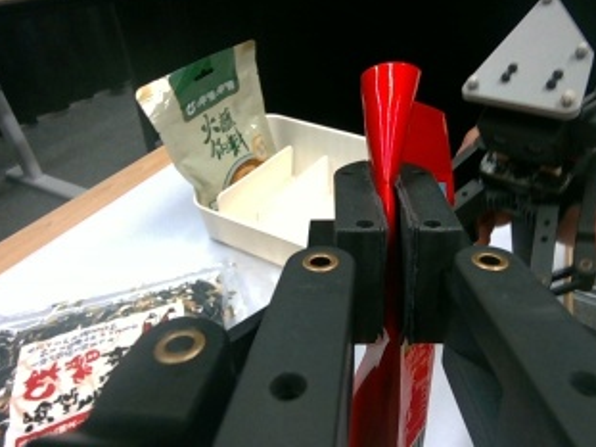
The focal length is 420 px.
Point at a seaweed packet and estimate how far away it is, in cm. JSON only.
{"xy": [202, 104], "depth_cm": 39.2}
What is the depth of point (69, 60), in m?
2.098
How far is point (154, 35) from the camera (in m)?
1.297
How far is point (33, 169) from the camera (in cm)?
159.3
